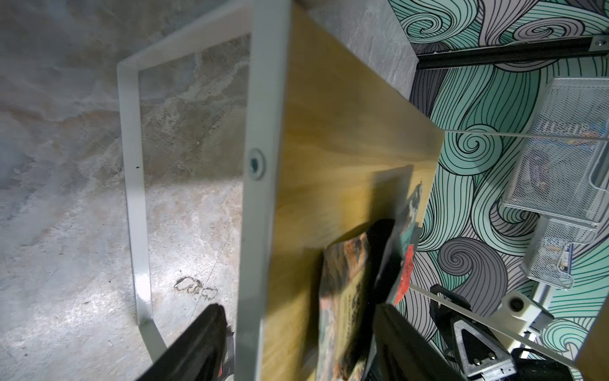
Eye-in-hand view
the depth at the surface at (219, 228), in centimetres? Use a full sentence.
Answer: The surface at (219, 228) has a depth from the camera of 23.7 centimetres.
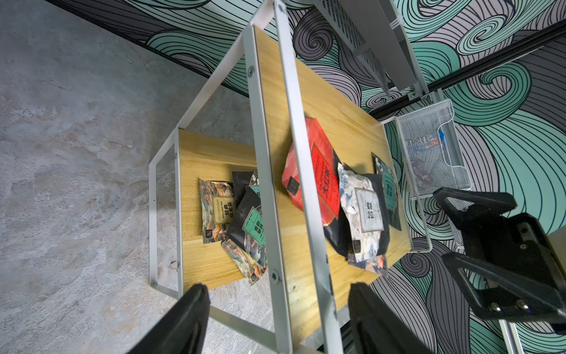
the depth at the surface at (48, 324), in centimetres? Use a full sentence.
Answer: The surface at (48, 324) has a depth from the camera of 25.5 centimetres.
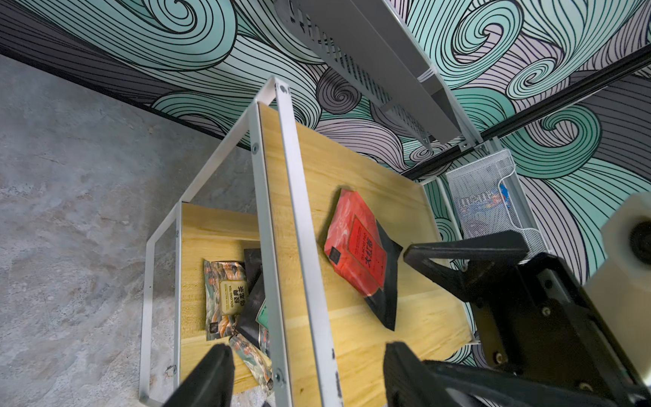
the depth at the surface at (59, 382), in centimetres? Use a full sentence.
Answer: The surface at (59, 382) has a depth from the camera of 26.7 centimetres.
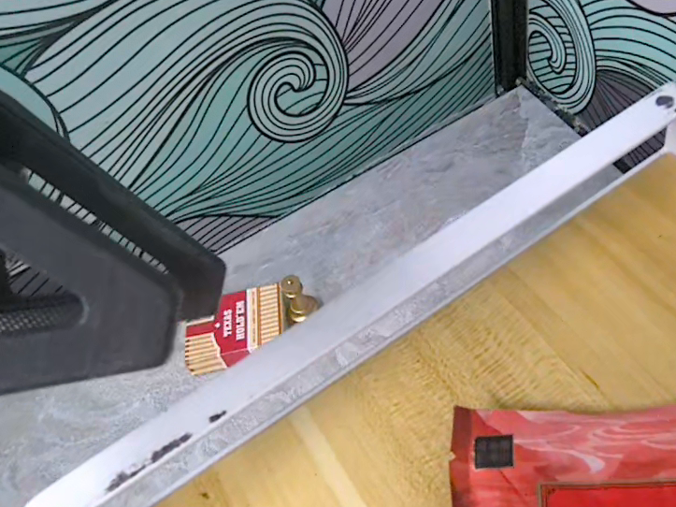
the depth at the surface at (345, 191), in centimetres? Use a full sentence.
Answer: The surface at (345, 191) has a depth from the camera of 68.6 centimetres.
